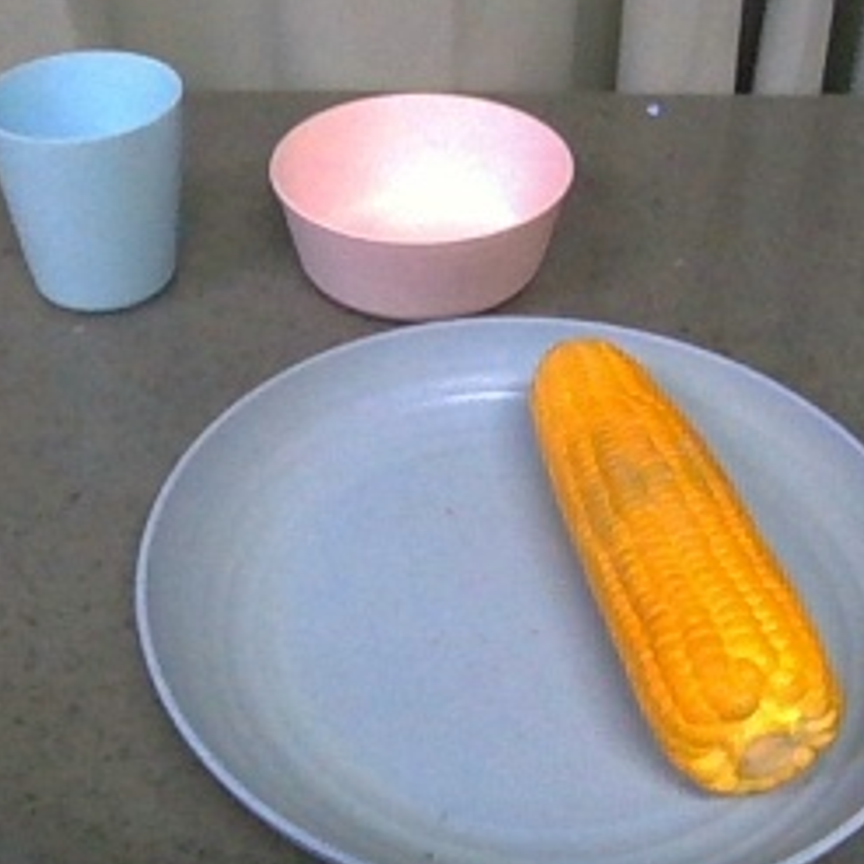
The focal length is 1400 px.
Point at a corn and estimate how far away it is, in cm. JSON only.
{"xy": [715, 641], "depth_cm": 34.0}
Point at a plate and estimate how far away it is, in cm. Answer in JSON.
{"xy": [376, 641], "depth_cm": 39.8}
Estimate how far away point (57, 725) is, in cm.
38.1
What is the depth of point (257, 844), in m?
0.350
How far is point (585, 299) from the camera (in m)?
0.554
